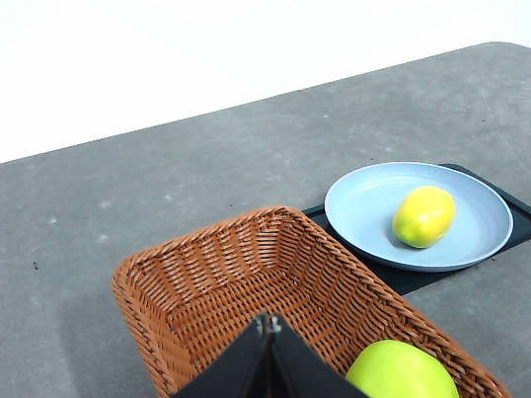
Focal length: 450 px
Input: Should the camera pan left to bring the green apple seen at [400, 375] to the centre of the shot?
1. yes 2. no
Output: 2.
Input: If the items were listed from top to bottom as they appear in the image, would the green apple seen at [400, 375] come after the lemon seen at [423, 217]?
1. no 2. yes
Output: 2.
